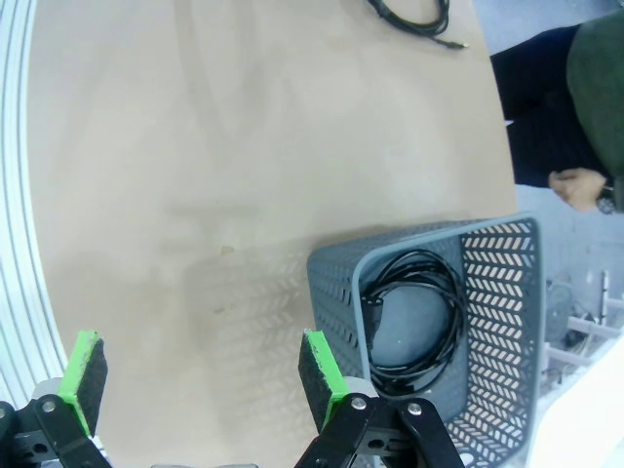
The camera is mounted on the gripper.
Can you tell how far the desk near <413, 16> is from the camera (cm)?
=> 32.7 cm
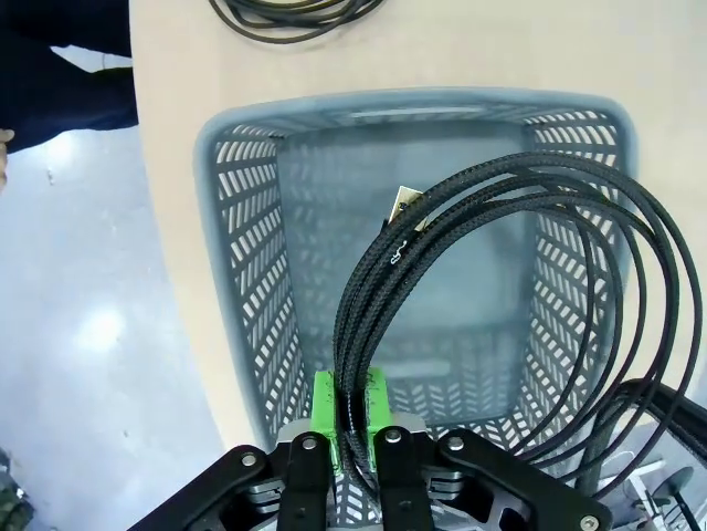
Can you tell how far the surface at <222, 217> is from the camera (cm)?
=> 19.1 cm
